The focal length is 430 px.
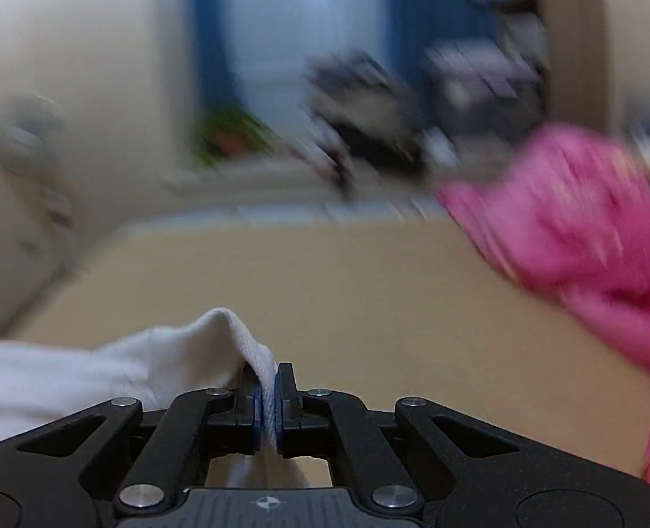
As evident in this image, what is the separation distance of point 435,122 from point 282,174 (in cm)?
86.3

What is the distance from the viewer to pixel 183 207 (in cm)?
212.0

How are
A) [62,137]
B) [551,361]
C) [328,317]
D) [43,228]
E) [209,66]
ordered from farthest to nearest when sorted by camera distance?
1. [209,66]
2. [43,228]
3. [62,137]
4. [328,317]
5. [551,361]

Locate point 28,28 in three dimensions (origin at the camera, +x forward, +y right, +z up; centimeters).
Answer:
(169.4, -158.3, 134.3)

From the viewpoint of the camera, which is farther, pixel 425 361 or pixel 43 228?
pixel 43 228

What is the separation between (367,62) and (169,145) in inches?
45.16

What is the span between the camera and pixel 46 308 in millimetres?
973

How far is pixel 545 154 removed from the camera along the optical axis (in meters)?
1.09

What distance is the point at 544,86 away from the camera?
178.9 centimetres

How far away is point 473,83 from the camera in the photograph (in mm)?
1850

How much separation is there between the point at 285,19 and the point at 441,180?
143.8 cm

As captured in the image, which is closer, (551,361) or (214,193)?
(551,361)

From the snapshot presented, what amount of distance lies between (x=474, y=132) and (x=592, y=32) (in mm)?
857

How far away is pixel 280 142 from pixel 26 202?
146.4 centimetres

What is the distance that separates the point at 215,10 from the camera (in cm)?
226.0

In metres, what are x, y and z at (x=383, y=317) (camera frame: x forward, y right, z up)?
(0.902, 0.125, -0.112)

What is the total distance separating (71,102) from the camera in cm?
187.8

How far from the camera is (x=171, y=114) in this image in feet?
6.81

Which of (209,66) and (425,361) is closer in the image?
(425,361)

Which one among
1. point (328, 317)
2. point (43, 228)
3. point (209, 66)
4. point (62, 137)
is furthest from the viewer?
point (209, 66)

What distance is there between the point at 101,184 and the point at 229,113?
816 mm

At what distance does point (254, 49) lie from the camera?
2.48 meters

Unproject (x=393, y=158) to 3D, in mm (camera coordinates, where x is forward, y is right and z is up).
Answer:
(2017, 336, 503)
